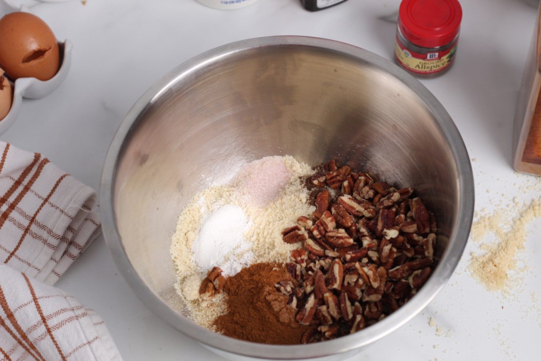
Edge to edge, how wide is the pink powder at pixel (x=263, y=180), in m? roughly 0.035 m
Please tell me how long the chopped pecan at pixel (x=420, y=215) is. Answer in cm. roughly 2.3 cm
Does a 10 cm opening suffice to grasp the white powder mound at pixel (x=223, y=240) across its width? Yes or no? yes
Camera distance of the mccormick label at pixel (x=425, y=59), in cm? roughly 60.3 cm
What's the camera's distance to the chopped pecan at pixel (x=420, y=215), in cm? roughly 54.3 cm
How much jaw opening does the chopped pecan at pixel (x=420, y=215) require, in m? roughly 0.010 m
